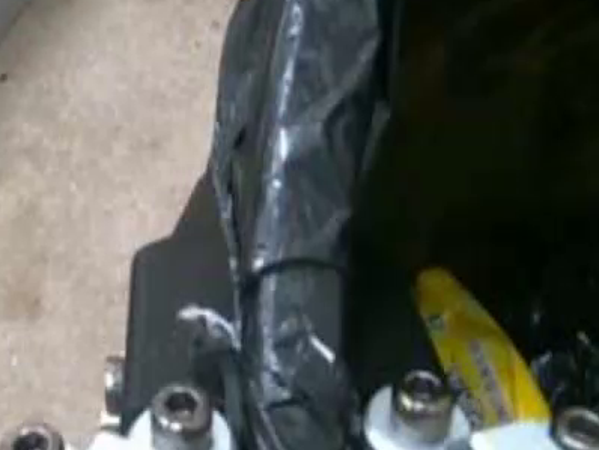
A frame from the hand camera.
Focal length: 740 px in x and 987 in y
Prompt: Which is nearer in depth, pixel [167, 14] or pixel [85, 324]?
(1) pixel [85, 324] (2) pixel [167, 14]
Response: (1) pixel [85, 324]

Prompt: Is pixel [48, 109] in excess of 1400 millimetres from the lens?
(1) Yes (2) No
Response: (2) No

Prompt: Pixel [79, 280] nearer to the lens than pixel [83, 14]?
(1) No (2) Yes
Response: (2) Yes

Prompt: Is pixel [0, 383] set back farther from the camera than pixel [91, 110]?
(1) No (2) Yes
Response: (1) No

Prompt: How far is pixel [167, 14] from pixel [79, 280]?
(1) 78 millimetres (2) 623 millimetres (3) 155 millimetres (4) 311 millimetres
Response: (4) 311 millimetres

